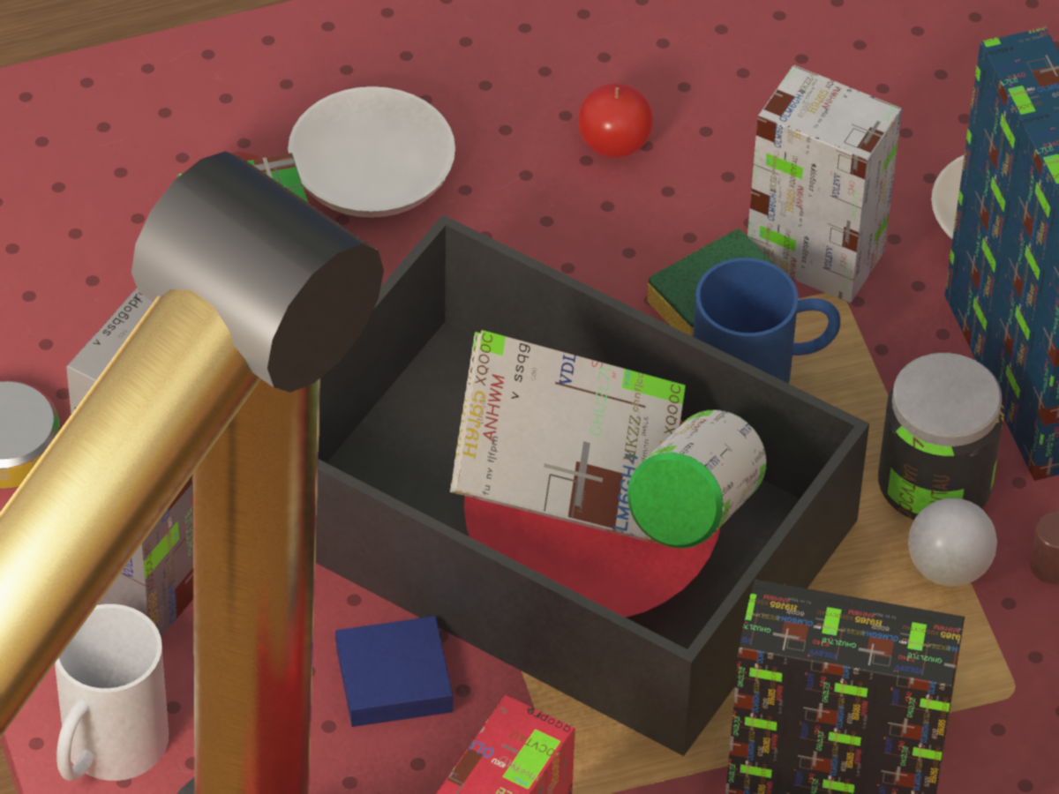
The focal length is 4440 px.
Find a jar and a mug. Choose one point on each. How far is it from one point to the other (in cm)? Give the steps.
Jar: pixel (940, 433), depth: about 332.1 cm
Mug: pixel (757, 315), depth: about 349.9 cm
Difference across the image: about 15.7 cm
Depth difference = 349.9 - 332.1 = 17.8 cm
Distance = sqrt(difference across the image^2 + depth difference^2) = sqrt(15.7^2 + 17.8^2) = 23.7 cm
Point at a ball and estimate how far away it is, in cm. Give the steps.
Position in the image: (952, 542)
Edges: (908, 542), (996, 542)
Span in pixels = 996 - 908 = 88 px
Real span: about 6.6 cm
Depth = focal length * real span / span in pixels = 4440 * 6.6 / 88 = 333.0 cm
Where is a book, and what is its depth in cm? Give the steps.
Position in the image: (559, 432)
Edges: (546, 515), (585, 358)
Span in pixels = sqrt((585 - 546)^2 + (515 - 358)^2) = 162 px
Real span: about 12.4 cm
Depth = focal length * real span / span in pixels = 4440 * 12.4 / 162 = 339.9 cm
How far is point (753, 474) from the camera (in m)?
3.29
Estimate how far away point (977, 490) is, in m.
3.38
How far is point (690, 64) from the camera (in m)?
3.70
